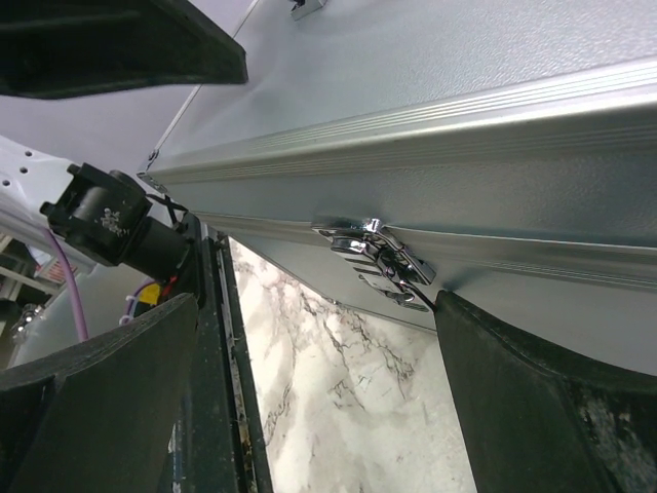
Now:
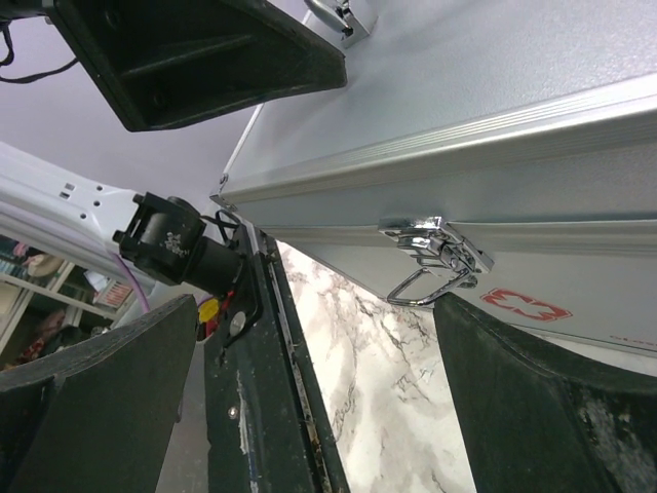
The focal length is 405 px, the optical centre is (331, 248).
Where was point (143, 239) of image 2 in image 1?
[76, 214]
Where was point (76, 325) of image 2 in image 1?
[13, 299]
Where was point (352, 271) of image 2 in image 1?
[294, 268]
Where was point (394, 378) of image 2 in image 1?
[332, 382]
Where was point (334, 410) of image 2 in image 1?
[267, 412]
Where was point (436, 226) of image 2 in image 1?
[373, 229]
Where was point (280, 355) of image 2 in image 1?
[218, 349]
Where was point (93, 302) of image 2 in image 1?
[34, 276]
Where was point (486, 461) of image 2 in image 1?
on the gripper
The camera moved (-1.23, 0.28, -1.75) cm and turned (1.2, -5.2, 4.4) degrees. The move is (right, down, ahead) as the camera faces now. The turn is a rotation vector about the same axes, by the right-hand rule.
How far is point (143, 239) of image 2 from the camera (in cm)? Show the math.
Match in image 1: (76, 214)
Lens distortion: small
With the camera's turn undone = (76, 214) rotated by (-1.2, 5.2, -4.4) degrees = (123, 241)
Parallax in x = 123 - 143 = -20 px
Pixels from centre = 123 - 331 = -208 px
Depth = (focal length * move right - pixels from centre * move ahead) / parallax = (405 * (-1.23) - (-208) * (-1.75)) / (-20) = (-498.15 - 364) / (-20) = -862.15 / (-20) = 43.1 cm
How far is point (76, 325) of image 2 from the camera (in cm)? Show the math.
Match in image 1: (13, 299)
Lens distortion: small
With the camera's turn undone = (13, 299) rotated by (-1.2, 5.2, -4.4) degrees = (72, 326)
Parallax in x = 72 - 76 = -4 px, too small to triangulate
Depth ~ 234.9 cm
